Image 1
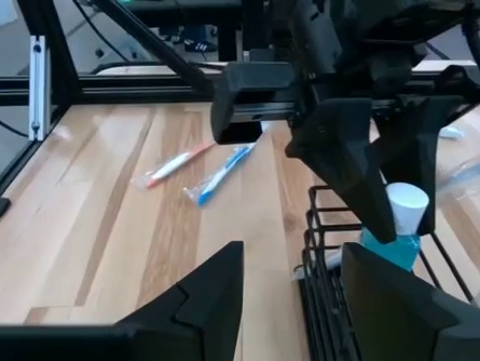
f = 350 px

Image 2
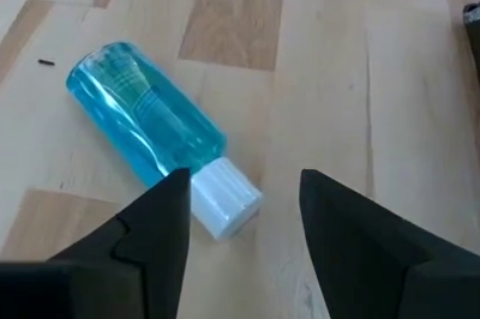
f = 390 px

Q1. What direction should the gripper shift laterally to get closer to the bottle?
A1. left

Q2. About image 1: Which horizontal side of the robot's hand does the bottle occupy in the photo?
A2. right

